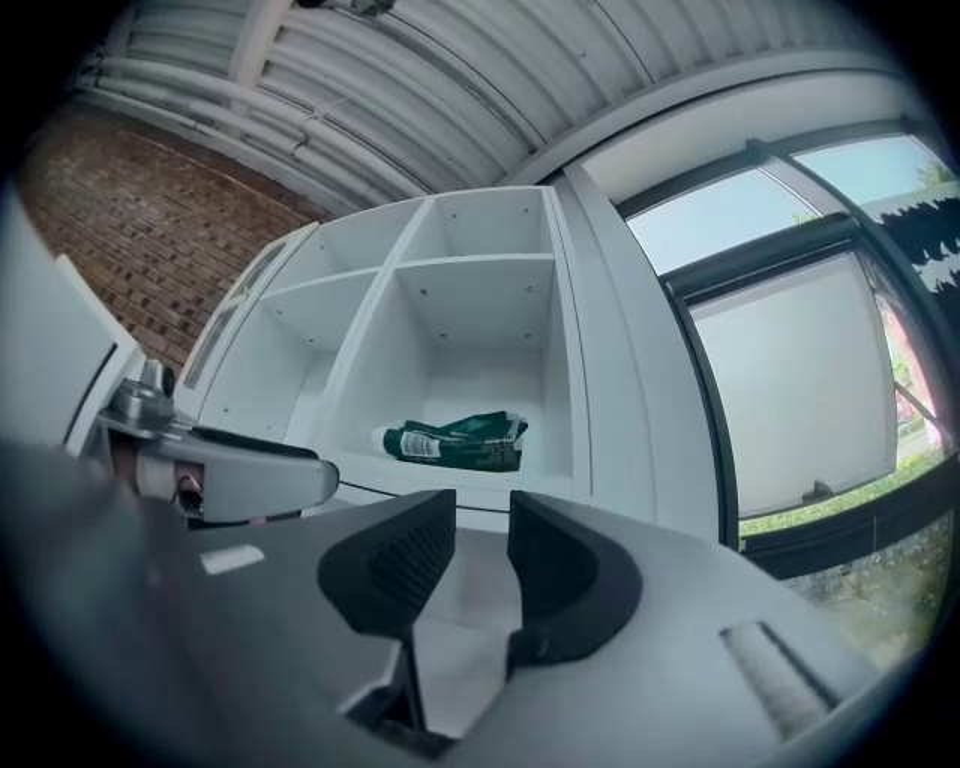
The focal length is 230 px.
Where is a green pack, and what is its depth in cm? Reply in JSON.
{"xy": [452, 440], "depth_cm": 21.9}
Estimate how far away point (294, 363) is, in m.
0.539
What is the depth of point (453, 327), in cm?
46.0
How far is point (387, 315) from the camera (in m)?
0.328
